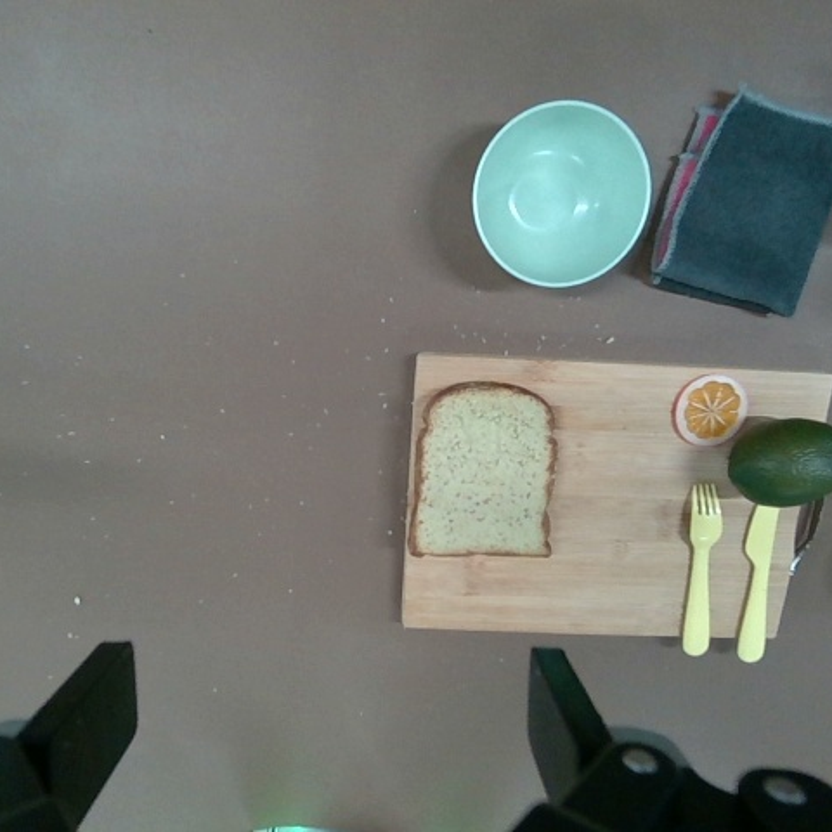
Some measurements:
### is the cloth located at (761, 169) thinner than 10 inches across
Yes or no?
Yes.

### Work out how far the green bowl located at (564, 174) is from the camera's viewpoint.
About 18.8 inches.

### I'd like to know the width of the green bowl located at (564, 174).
About 4.6 inches.

